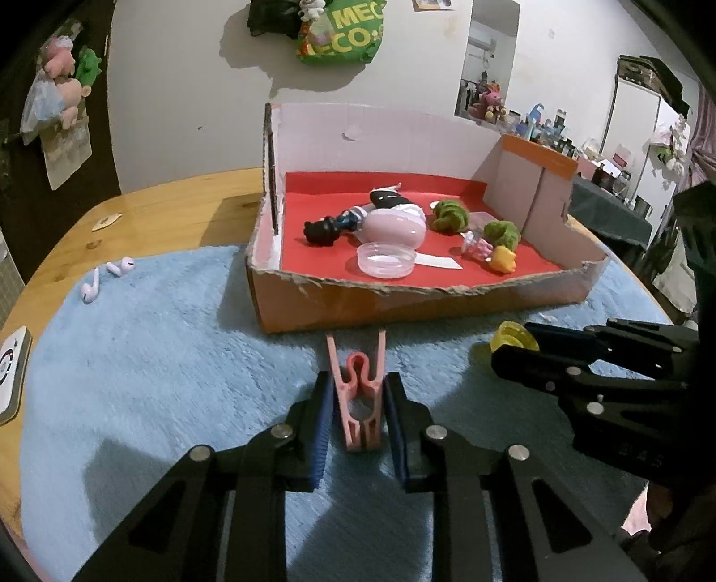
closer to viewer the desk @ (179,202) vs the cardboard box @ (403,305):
the cardboard box
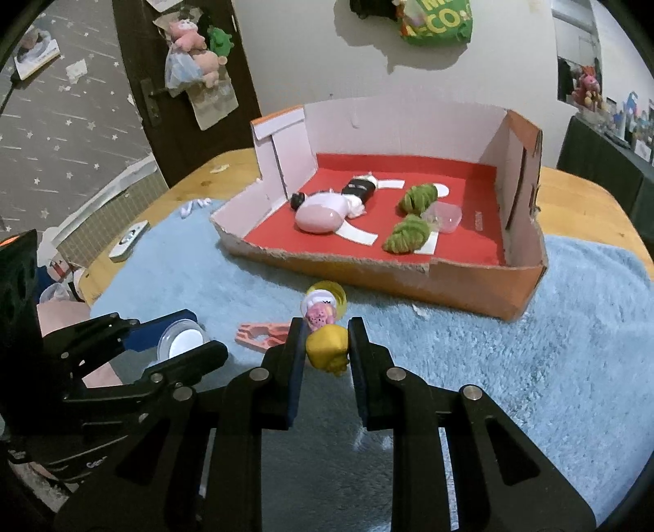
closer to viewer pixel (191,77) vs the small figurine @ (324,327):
the small figurine @ (324,327)
